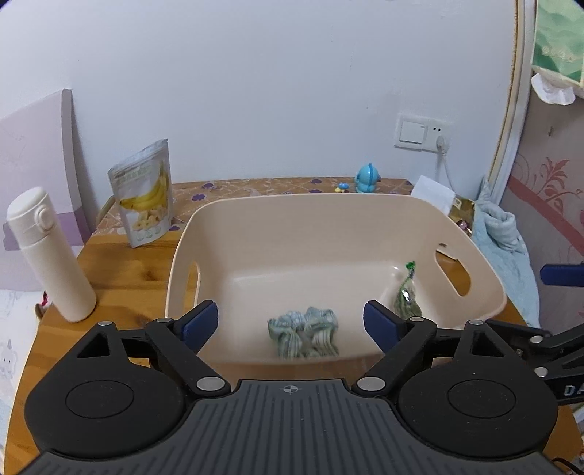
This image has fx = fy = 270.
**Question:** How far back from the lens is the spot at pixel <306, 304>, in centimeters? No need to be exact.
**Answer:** 34

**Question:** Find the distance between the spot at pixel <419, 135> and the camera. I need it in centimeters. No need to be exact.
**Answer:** 61

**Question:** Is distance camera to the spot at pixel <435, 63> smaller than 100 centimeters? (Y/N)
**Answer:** Y.

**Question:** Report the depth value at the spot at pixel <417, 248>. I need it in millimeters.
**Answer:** 355

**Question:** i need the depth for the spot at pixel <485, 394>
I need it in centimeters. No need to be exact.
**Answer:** 5

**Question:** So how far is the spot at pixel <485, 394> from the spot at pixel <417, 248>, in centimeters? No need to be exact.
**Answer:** 34

